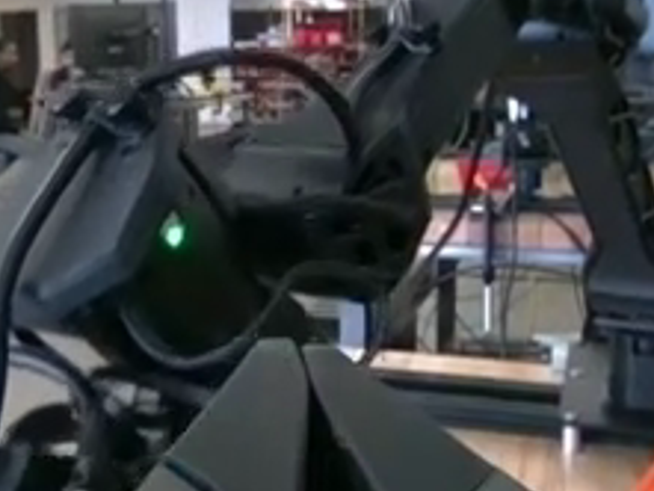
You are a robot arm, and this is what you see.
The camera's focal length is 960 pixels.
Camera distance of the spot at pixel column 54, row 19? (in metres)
About 5.218 m

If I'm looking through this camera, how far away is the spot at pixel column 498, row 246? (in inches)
About 72.8 in

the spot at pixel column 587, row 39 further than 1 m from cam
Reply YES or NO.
NO

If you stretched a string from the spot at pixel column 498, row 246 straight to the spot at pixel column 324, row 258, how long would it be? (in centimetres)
About 153.0 cm

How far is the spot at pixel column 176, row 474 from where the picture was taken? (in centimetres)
About 7.3 cm

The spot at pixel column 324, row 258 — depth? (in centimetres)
About 35.4 cm

